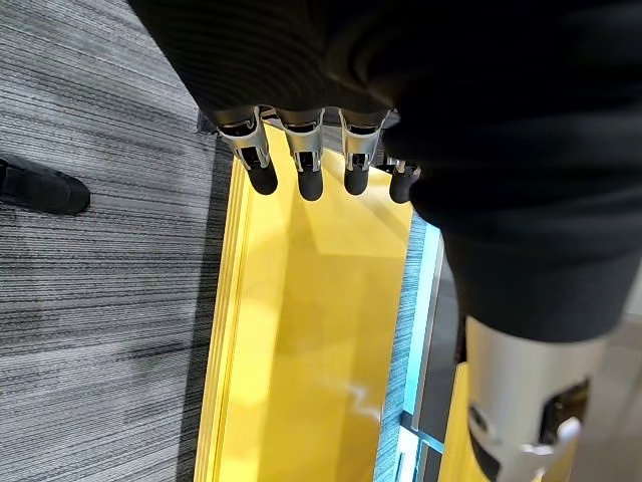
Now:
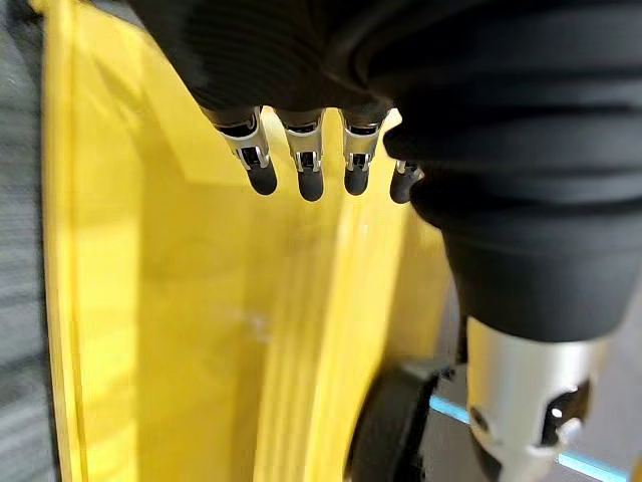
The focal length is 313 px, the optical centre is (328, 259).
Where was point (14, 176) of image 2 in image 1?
[187, 245]
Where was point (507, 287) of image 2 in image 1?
on the gripper
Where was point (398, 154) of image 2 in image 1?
on the gripper
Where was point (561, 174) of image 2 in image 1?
on the gripper
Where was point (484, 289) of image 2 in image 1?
on the gripper
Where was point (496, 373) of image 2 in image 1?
on the gripper
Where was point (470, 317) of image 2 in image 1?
on the gripper
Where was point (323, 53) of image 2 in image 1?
on the gripper
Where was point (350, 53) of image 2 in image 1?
on the gripper
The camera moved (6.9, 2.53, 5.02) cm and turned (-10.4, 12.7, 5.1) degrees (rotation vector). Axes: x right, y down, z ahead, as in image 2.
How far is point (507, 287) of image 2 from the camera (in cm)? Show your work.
Same point in image 1: it moves with the camera, so can't triangulate
Depth ≈ 5.8 cm
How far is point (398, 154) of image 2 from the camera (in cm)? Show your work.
Same point in image 1: it moves with the camera, so can't triangulate
Depth ≈ 6.7 cm
